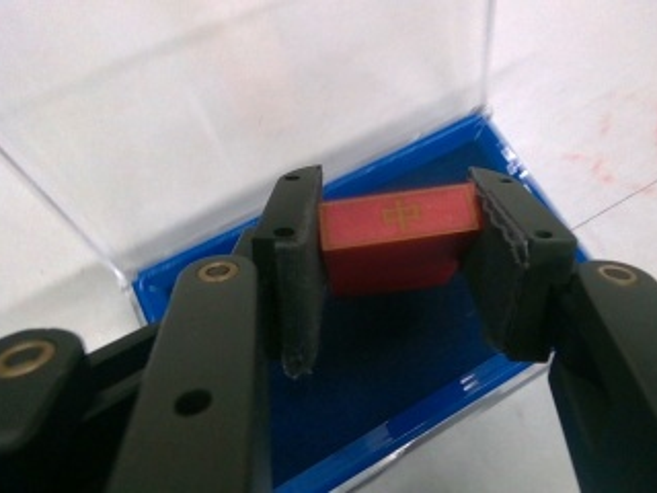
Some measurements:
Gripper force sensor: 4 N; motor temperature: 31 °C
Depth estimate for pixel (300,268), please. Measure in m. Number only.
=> 0.083
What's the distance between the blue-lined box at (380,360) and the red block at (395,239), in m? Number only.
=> 0.053
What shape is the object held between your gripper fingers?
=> A rectangular block
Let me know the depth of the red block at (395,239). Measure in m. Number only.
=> 0.094
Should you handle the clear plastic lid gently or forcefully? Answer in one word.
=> Gently
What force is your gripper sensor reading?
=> 4 N
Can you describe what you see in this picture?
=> My dark gripper is holding a small red block with a gold character on it above an open, clear-lidded blue box on a pale surface.
